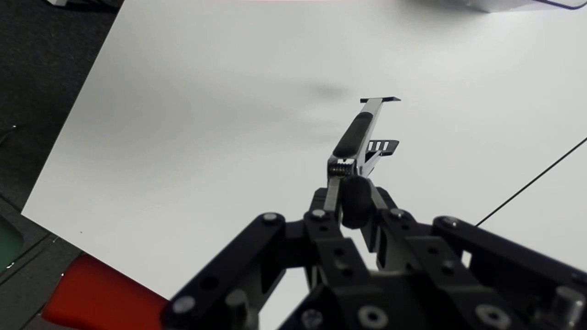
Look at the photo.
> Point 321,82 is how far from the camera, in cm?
approx. 52.9 cm
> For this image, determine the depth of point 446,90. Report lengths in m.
approx. 0.520 m
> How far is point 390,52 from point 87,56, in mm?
approx. 1361 mm
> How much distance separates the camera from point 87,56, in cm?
approx. 135.0 cm
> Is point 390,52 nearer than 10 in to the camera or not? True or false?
false
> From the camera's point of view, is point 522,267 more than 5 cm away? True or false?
true
